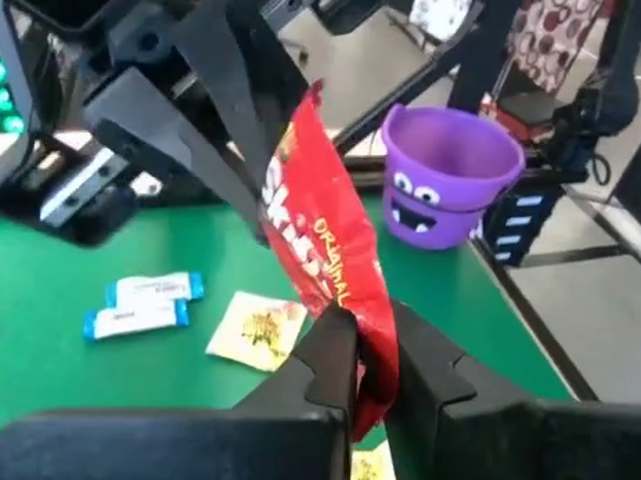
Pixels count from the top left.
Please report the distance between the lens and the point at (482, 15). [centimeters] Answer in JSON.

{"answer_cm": 51.1}

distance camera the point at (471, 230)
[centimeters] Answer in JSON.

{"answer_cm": 55.7}

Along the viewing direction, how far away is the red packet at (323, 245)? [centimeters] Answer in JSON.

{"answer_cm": 10.0}

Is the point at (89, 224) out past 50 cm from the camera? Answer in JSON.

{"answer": false}

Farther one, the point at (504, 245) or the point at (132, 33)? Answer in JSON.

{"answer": "point at (504, 245)"}

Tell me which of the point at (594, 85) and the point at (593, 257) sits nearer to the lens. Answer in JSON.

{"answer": "point at (594, 85)"}

